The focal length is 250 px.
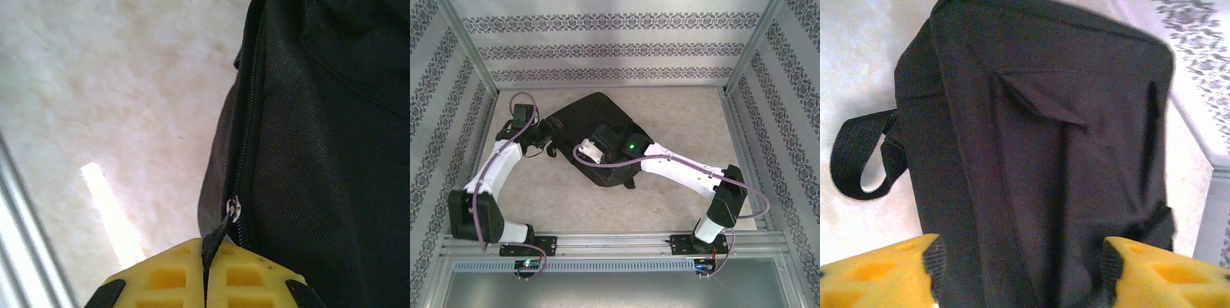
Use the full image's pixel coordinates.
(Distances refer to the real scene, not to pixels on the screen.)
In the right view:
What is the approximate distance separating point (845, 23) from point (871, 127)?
8.6cm

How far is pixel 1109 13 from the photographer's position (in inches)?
15.56

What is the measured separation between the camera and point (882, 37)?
0.209 m

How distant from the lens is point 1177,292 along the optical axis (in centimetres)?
5.7

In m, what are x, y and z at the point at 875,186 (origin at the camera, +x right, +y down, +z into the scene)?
(-0.123, 0.026, 0.212)

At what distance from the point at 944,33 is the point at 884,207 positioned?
162mm

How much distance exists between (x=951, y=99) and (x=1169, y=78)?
0.226 m

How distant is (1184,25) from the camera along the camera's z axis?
416mm

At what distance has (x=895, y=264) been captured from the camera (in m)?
0.069

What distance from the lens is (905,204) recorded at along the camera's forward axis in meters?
0.227

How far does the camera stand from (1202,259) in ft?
2.363

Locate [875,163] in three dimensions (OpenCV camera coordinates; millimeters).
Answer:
(-122, 6, 211)

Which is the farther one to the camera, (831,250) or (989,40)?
(831,250)

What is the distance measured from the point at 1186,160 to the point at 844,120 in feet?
2.243

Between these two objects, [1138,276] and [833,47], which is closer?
[1138,276]

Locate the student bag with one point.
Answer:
(1038,147)

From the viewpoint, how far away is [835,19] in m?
0.190

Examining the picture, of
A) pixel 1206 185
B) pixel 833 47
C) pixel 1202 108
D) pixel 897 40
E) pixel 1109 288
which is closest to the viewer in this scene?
pixel 1109 288
